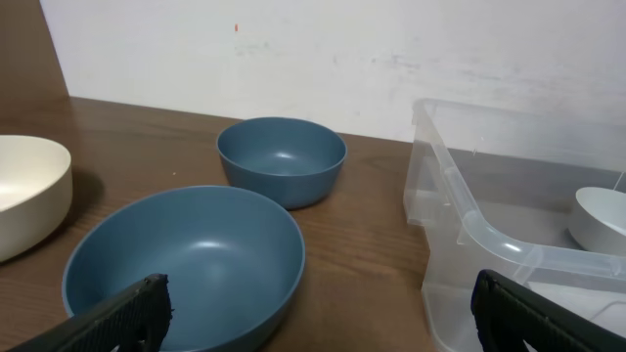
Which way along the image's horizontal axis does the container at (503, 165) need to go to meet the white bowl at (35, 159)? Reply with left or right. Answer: left
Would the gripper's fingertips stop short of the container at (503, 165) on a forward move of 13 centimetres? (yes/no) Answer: Yes.
